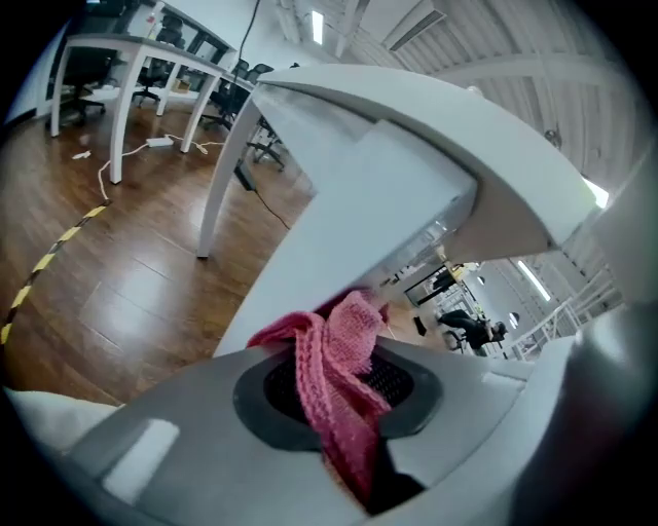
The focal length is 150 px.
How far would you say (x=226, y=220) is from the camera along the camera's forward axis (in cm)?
85.0

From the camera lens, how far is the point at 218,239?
0.740 meters

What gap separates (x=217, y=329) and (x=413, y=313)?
2.226 meters

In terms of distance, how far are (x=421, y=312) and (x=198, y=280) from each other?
2.694 m

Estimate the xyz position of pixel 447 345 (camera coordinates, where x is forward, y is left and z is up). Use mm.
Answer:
(2258, -2146, -1603)

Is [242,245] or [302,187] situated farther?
[302,187]

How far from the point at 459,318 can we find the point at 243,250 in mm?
3613

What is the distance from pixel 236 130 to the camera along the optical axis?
0.308 metres

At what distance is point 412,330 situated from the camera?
164.9 cm

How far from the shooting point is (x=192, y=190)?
77.3 centimetres

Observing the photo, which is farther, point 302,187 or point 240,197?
point 302,187

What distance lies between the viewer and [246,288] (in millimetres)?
705

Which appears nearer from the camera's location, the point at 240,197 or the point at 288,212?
the point at 240,197

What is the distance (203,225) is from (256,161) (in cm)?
160.8

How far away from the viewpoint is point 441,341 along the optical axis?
83.74 inches

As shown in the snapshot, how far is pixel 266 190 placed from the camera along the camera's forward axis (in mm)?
1380

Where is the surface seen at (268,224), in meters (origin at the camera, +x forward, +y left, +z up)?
(1.107, 0.468, 0.261)
